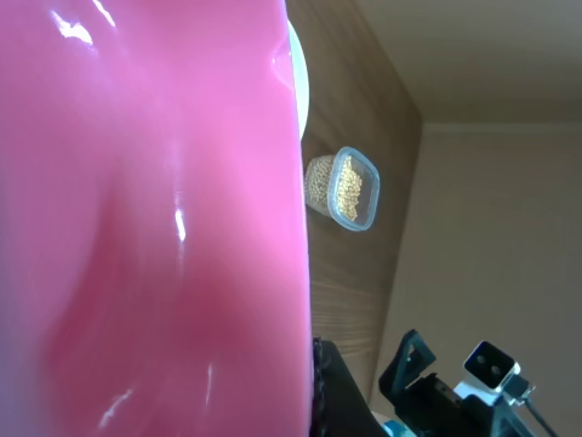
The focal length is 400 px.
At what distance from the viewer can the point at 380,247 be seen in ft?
3.020

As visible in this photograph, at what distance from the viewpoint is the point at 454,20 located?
2.236ft

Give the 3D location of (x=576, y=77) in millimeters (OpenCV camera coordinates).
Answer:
(557, -276, 731)

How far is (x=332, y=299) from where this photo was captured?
2.495ft

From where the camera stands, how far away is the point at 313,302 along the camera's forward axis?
2.301ft

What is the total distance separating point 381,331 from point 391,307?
7.2 centimetres

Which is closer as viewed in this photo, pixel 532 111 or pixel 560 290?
pixel 560 290

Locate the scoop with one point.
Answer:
(106, 219)

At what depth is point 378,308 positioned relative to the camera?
0.967 m

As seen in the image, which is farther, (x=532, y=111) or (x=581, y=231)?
(x=532, y=111)

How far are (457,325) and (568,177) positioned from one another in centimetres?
42.3

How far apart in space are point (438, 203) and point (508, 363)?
674 millimetres

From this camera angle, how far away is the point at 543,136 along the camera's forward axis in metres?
0.906

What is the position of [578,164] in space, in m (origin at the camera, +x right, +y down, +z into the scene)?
(0.651, -0.122, 0.847)

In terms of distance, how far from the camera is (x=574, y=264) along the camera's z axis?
803mm

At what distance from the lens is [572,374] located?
0.760m

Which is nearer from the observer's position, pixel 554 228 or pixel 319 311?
pixel 319 311

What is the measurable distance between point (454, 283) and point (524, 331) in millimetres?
183
